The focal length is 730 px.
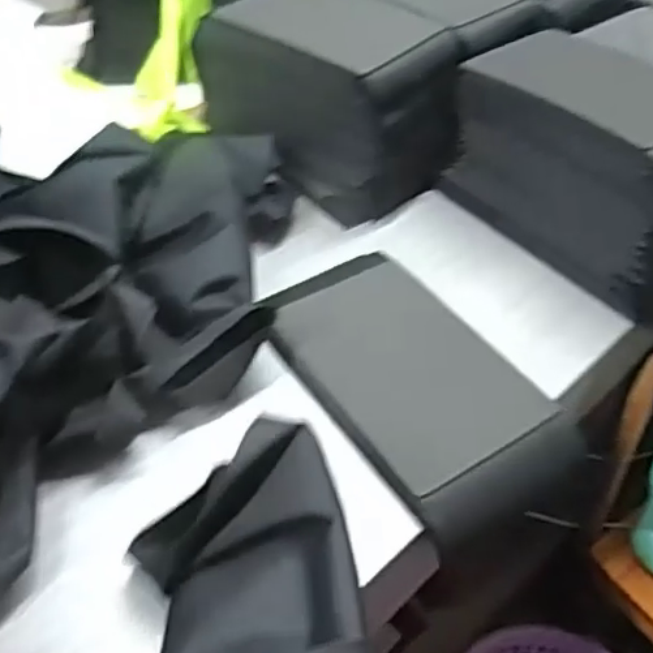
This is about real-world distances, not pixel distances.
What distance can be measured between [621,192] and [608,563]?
0.445 meters

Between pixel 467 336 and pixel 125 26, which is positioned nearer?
pixel 467 336

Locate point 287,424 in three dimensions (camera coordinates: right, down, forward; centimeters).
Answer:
(-2.8, 6.5, 51.7)

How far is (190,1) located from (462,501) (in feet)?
2.277

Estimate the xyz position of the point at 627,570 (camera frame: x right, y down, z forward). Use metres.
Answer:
(0.333, 0.265, 0.888)

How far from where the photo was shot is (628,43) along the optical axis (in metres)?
0.800

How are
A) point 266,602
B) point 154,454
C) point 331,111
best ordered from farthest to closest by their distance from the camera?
point 331,111, point 154,454, point 266,602

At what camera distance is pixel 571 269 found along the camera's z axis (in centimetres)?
75.5

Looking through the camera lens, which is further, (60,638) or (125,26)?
(125,26)

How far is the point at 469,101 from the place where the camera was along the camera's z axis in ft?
2.510

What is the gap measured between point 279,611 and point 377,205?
0.470 meters

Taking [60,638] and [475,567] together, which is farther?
[475,567]

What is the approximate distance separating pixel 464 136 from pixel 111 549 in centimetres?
54.0

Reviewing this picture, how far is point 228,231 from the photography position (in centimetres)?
69.0

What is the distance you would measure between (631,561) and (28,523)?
0.672 m

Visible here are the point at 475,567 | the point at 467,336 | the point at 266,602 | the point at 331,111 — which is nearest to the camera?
the point at 266,602

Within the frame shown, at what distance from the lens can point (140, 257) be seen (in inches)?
26.83

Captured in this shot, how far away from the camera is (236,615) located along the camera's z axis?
467 millimetres

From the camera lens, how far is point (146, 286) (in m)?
0.659

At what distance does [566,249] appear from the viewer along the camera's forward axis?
747 mm

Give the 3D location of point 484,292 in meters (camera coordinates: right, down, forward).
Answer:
(0.162, -0.038, 0.769)

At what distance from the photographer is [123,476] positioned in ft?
1.936

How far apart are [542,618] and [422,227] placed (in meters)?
0.572
